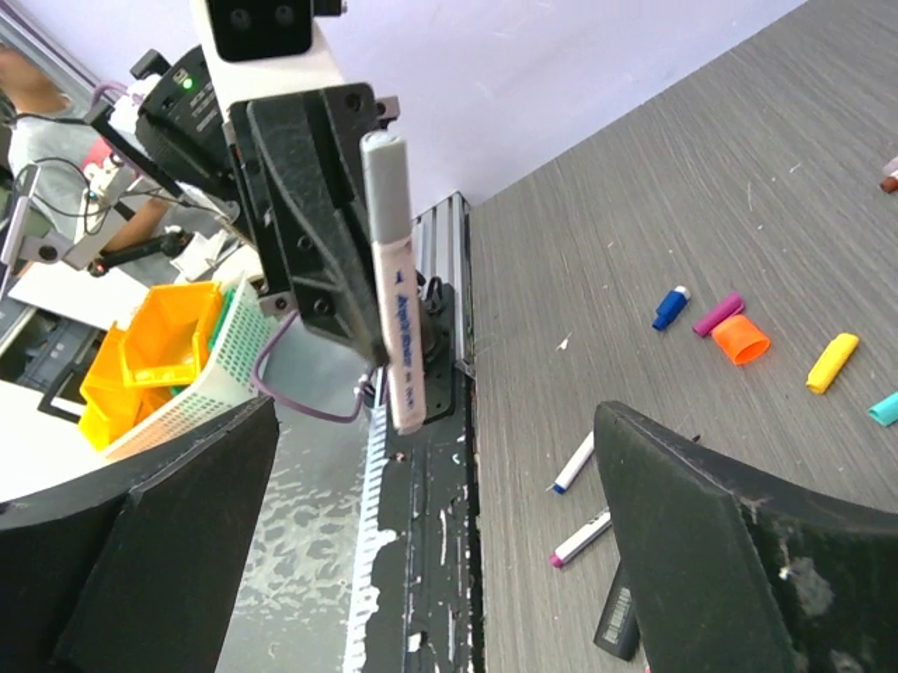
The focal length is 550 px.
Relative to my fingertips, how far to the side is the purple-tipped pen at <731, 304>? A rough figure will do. Right 22 cm.
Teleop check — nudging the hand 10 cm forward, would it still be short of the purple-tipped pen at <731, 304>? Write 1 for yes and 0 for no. 1
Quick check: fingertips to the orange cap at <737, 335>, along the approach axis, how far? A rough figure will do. 17 cm.
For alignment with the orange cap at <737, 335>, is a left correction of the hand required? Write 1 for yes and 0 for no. 0
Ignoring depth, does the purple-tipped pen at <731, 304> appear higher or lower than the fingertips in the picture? Higher.
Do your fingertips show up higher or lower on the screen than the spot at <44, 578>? Higher.
